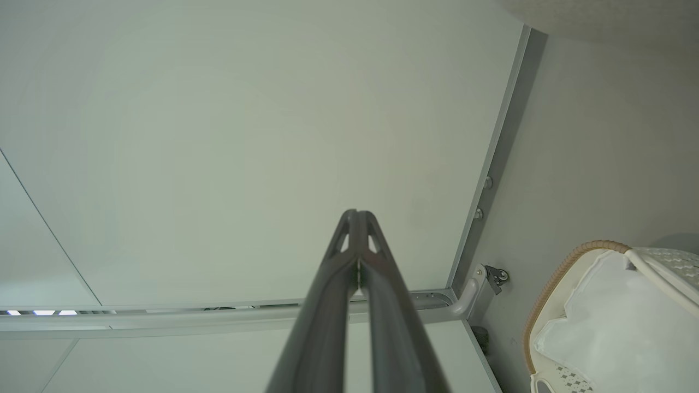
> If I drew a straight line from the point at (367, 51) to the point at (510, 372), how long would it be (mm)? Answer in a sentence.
The point at (367, 51) and the point at (510, 372) are 911 mm apart.
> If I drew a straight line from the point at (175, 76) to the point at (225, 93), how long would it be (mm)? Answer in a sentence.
The point at (175, 76) and the point at (225, 93) are 99 mm apart.
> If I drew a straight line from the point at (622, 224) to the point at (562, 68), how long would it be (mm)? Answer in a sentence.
The point at (622, 224) and the point at (562, 68) are 333 mm apart.
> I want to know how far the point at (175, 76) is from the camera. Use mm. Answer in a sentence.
The distance from the camera to the point at (175, 76) is 531 mm.
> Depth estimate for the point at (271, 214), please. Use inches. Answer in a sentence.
Measured from the camera, the point at (271, 214) is 28.5 in away.
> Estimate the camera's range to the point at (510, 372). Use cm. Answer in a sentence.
The point at (510, 372) sits 72.5 cm from the camera.
